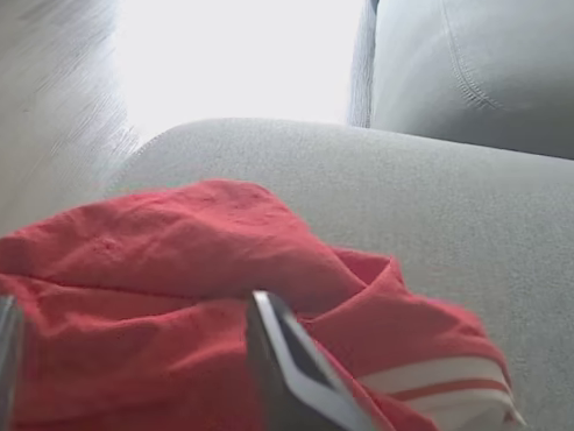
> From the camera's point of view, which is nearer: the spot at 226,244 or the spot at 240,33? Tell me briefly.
the spot at 226,244
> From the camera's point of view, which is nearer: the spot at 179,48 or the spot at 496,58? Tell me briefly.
the spot at 496,58
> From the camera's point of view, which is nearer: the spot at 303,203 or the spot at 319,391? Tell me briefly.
the spot at 319,391
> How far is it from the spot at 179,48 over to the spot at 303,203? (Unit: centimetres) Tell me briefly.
That's roughly 132 centimetres.
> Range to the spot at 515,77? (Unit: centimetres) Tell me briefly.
That's 65 centimetres.
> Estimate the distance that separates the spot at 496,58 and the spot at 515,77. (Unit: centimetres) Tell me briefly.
I get 5 centimetres.
